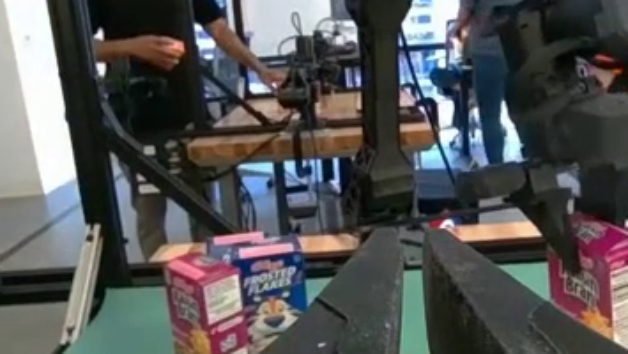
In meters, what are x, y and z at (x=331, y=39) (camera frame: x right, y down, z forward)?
(0.058, -0.424, 1.787)

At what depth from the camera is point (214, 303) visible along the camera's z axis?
0.53 meters

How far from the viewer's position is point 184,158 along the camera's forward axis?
154.0 centimetres

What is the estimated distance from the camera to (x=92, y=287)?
2.395ft

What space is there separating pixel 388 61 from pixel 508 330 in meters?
0.63

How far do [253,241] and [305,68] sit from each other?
0.94m

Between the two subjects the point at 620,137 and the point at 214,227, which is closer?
the point at 620,137

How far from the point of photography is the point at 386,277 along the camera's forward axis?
84mm

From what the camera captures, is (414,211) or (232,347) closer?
(232,347)

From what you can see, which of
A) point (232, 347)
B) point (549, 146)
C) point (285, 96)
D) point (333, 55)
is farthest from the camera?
point (333, 55)

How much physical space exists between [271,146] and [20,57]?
205.2cm

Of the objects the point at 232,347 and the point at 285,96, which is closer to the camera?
the point at 232,347

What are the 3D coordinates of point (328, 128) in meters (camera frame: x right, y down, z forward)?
(0.038, -0.122, 1.446)

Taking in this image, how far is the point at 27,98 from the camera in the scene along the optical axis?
3.02 m

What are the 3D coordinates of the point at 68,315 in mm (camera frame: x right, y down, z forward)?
(-279, 158, 698)

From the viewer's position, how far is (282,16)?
269.2 centimetres

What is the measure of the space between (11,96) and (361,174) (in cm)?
277.5

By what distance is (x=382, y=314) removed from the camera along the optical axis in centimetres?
7.3

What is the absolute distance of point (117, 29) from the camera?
1.67 meters

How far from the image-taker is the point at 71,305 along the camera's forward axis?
0.70 m

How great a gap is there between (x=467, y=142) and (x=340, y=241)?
2.15 m

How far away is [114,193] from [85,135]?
0.08m

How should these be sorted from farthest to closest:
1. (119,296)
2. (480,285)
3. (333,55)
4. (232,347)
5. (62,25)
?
(333,55)
(119,296)
(62,25)
(232,347)
(480,285)
